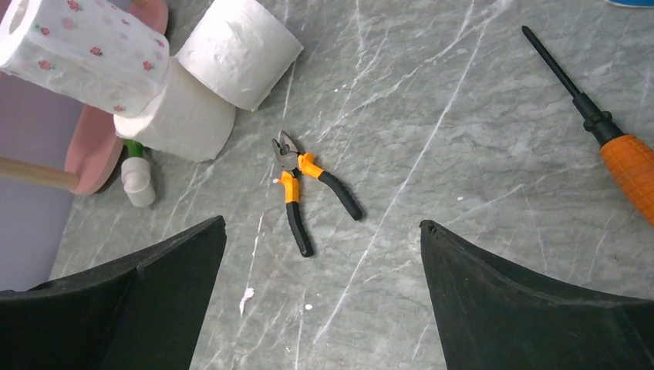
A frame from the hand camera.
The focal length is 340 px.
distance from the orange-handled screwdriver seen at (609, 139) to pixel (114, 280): 28 cm
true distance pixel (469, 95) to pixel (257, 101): 24 cm
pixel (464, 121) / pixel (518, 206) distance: 8 cm
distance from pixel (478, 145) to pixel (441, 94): 6 cm
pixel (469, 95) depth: 29 cm
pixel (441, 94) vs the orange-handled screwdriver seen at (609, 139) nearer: the orange-handled screwdriver seen at (609, 139)
